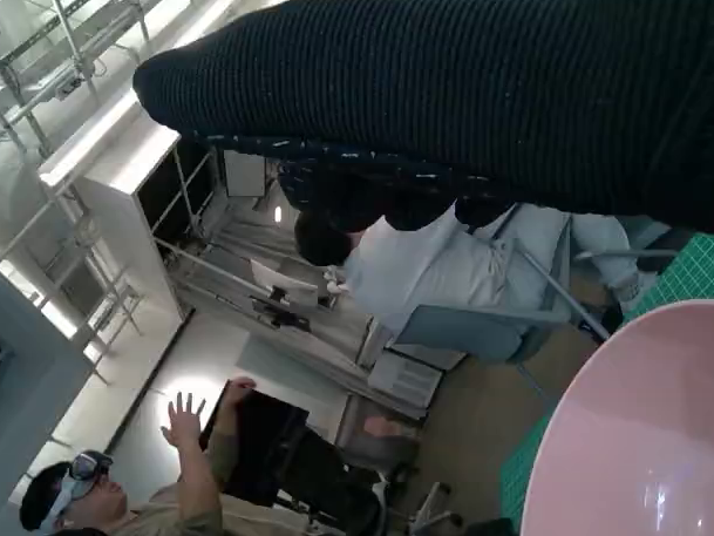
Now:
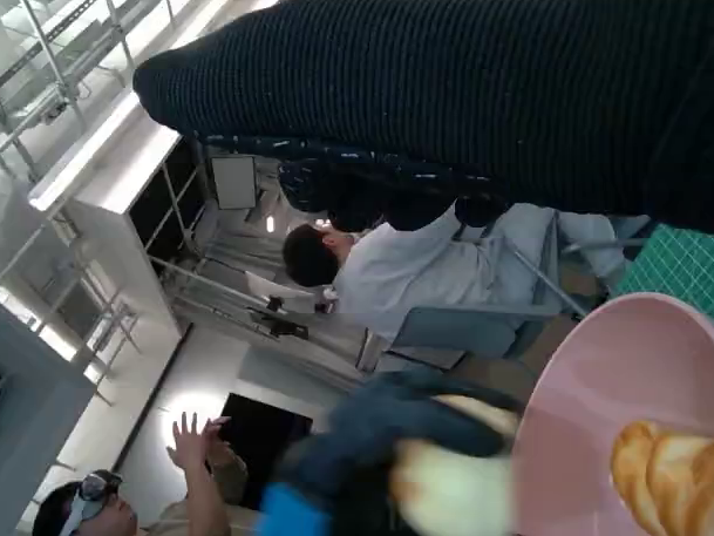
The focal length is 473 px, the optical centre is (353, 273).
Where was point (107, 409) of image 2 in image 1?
[104, 389]
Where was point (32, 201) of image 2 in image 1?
[41, 175]
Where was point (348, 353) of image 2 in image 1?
[348, 348]
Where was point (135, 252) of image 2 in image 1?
[141, 234]
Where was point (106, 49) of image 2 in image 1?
[124, 27]
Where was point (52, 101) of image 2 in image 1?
[67, 76]
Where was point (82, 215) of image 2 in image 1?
[91, 193]
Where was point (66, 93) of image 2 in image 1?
[81, 69]
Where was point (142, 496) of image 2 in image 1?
[134, 477]
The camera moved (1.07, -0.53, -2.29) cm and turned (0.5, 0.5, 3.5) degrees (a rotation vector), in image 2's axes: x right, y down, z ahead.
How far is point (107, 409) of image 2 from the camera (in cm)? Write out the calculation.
In image 1: (104, 389)
Lens distortion: small
Corrected for the turn = (104, 389) rotated by (-0.5, -0.5, -3.5) degrees = (106, 409)
Disparity in x = 106 - 107 = -1 px, too small to triangulate
Estimated depth ≈ 423.1 cm
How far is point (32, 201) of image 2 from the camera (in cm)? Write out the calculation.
In image 1: (41, 175)
Lens distortion: small
Corrected for the turn = (41, 175) rotated by (-0.5, -0.5, -3.5) degrees = (30, 198)
Disparity in y = 198 - 201 = -3 px, too small to triangulate
Estimated depth ≈ 255.1 cm
